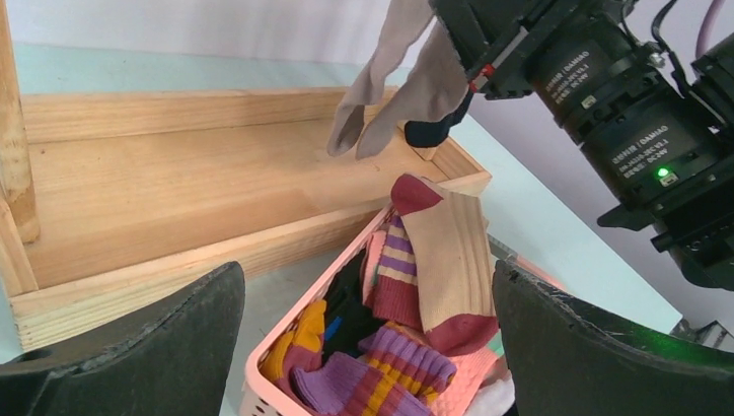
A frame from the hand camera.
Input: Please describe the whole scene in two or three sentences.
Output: A pink basket filled with colourful socks stands beside a light wooden frame on a pale table. A black robotic arm reaches in from the upper right, with beige socks hanging near its end. Two dark gripper fingers are visible at the lower left and lower right of the view.
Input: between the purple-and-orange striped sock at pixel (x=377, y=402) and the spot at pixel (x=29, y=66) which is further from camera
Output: spot at pixel (x=29, y=66)
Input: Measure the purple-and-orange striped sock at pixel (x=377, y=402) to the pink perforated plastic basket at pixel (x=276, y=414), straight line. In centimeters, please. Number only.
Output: 7.7
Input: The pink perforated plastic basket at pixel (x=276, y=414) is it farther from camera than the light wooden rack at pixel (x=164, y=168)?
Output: no
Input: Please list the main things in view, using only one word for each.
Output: Basket, socks, frame, table, robot
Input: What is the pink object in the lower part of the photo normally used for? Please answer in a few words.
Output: Holding and carrying items
